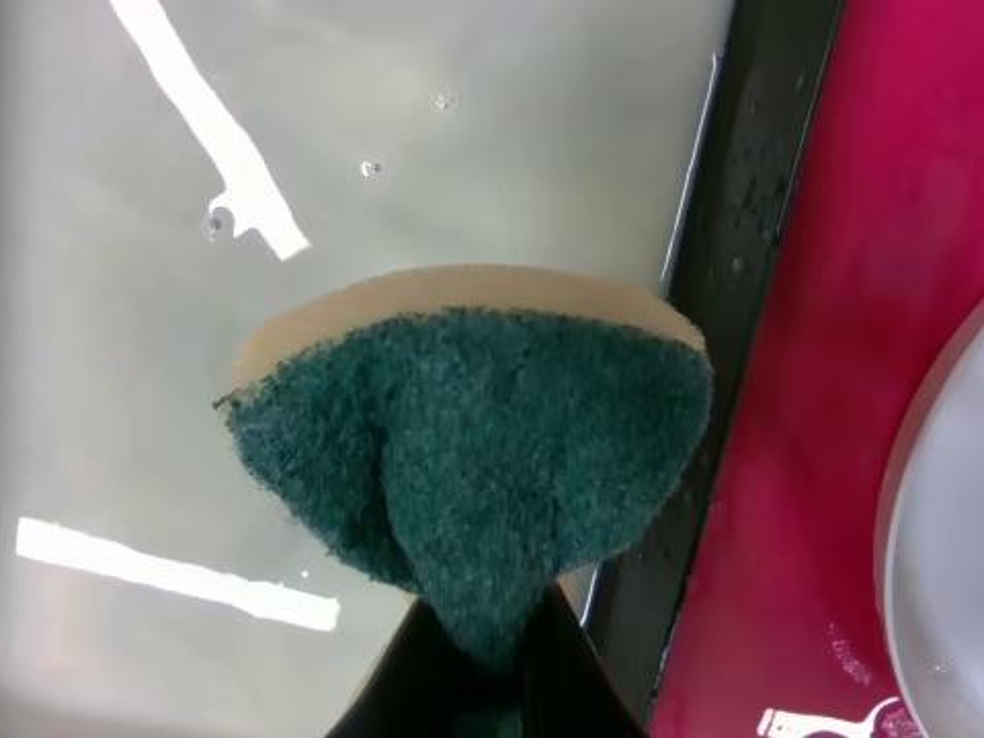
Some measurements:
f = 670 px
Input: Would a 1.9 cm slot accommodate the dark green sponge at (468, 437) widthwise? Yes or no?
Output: No
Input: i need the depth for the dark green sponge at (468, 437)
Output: 7.5 cm
